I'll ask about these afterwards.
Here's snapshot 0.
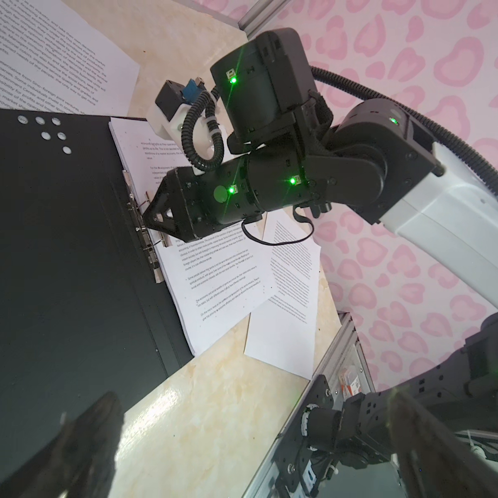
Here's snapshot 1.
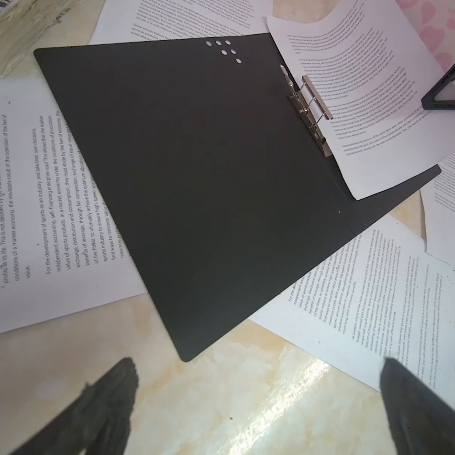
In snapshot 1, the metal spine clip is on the right.
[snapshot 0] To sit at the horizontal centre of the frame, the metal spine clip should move right.
